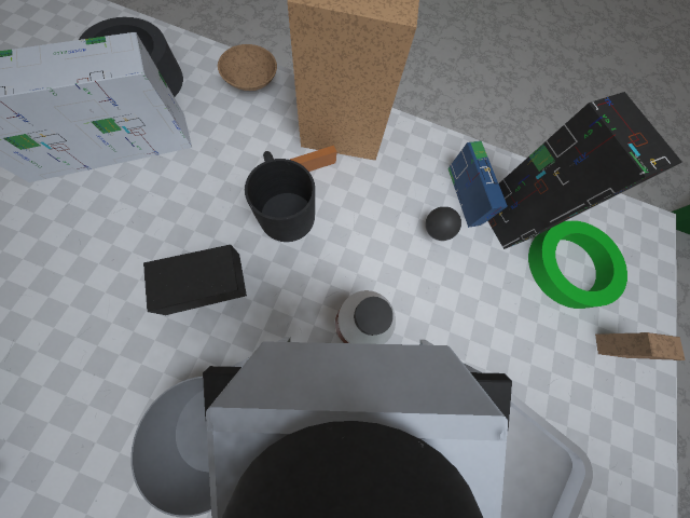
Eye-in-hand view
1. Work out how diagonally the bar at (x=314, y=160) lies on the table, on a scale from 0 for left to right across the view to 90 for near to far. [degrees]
24°
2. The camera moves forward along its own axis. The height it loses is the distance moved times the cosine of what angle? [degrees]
18°
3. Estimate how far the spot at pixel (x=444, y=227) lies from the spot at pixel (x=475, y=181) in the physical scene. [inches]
2.9 in
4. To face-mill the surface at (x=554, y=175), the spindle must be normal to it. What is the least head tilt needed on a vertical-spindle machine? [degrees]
90°
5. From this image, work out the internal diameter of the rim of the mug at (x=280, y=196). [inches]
2.6 in
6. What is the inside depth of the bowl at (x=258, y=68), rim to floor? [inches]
0.7 in
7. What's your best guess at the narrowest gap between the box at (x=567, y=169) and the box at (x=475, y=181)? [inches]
0.2 in
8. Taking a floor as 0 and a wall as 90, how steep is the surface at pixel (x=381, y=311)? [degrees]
0°
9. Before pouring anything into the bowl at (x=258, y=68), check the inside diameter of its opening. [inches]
3.0 in
